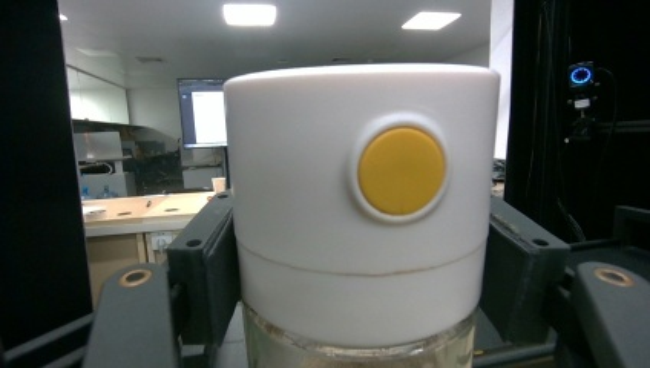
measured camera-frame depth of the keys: Keys not visible.
